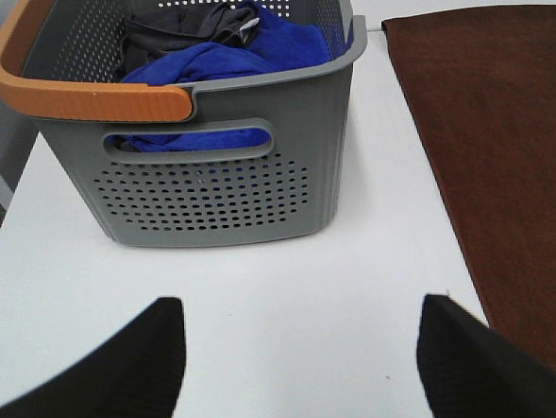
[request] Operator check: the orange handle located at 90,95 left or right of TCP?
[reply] left
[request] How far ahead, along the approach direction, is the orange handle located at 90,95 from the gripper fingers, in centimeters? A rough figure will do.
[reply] 19 centimeters
